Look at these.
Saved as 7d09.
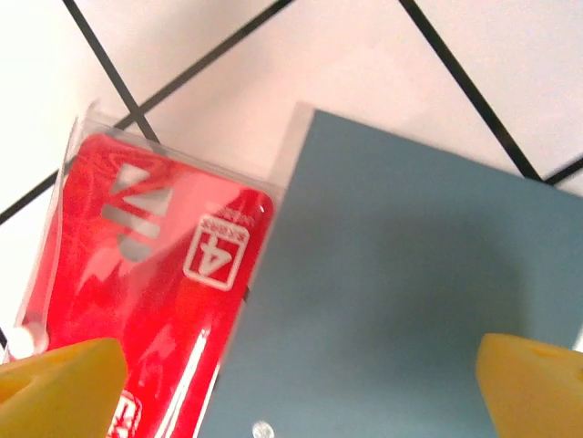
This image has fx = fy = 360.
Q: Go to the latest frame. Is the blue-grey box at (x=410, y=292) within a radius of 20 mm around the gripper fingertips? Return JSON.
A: {"result": false}
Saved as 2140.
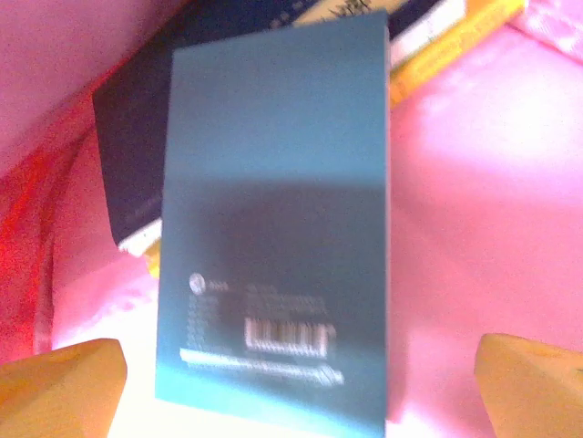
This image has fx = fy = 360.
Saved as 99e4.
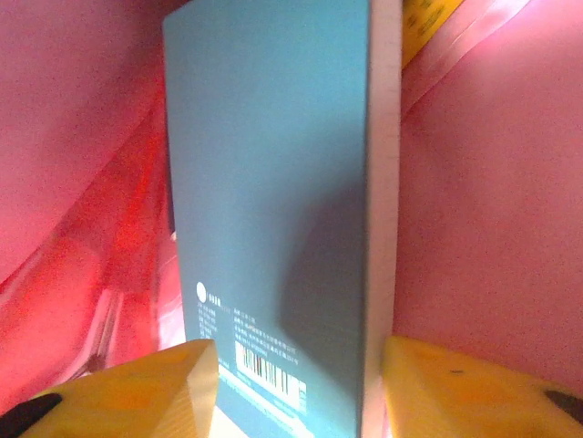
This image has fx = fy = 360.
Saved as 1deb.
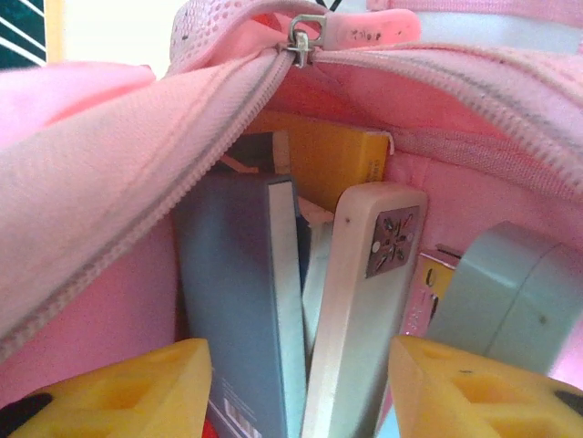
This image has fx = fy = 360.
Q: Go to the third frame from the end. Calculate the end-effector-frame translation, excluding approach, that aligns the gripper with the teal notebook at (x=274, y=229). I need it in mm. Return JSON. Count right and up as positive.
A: {"right_mm": -8, "up_mm": 12}
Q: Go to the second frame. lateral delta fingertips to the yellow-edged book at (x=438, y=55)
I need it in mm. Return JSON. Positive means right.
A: {"right_mm": 57}
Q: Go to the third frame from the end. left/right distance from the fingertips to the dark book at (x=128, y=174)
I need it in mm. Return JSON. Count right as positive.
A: {"right_mm": -84}
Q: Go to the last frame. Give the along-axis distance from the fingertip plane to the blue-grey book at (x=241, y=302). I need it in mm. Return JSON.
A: {"result_mm": 52}
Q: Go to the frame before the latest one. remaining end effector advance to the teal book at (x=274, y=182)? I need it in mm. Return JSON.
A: {"result_mm": 24}
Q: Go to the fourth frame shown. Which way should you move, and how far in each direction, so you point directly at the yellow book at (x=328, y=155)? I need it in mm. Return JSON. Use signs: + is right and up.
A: {"right_mm": 12, "up_mm": 34}
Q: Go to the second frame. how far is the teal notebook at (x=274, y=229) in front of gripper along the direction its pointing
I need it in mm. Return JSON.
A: {"result_mm": 47}
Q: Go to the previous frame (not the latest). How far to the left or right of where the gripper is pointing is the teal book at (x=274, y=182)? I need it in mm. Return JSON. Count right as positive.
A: {"right_mm": -7}
